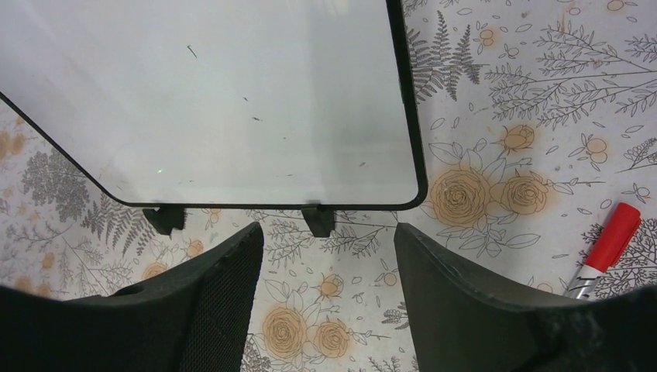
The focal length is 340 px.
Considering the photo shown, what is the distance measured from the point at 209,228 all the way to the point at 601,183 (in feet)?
0.995

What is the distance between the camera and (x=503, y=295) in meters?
0.072

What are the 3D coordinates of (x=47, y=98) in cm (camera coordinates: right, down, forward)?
(-19.9, -6.4, 23.2)

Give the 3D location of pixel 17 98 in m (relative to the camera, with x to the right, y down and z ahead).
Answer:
(-0.228, -0.067, 0.241)

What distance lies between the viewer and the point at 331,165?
20.8cm

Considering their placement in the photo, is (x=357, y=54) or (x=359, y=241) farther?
(x=359, y=241)

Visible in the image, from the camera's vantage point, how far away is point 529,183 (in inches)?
8.71

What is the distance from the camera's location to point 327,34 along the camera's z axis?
5.82 inches

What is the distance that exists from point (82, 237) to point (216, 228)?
188 millimetres

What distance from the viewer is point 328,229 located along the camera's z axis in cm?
24.9

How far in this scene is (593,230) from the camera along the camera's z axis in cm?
20.4

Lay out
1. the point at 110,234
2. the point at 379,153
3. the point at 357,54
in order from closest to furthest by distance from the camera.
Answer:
the point at 357,54 → the point at 379,153 → the point at 110,234

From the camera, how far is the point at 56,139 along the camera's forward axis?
270mm

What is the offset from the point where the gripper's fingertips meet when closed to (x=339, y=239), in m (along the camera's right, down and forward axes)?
(0.007, 0.020, 0.114)

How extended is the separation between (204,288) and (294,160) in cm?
13.7

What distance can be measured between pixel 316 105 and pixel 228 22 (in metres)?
0.057

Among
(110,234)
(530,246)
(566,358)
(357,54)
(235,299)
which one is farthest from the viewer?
(110,234)

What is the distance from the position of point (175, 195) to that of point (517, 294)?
27.4 centimetres

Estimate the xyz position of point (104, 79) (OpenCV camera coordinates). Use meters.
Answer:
(-0.139, -0.068, 0.204)

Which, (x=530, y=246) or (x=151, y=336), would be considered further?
(x=530, y=246)

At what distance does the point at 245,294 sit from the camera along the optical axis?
0.120 meters

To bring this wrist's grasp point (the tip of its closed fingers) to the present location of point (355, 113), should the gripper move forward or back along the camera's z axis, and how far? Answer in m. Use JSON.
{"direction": "forward", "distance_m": 0.026}

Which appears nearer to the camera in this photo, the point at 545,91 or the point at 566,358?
the point at 566,358

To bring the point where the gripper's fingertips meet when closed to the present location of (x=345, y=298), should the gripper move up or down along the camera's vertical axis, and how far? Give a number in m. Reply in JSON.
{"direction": "down", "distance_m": 0.064}

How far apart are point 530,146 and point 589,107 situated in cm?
4.3

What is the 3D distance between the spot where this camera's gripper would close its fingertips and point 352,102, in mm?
67

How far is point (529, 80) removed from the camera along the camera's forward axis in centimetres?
23.2
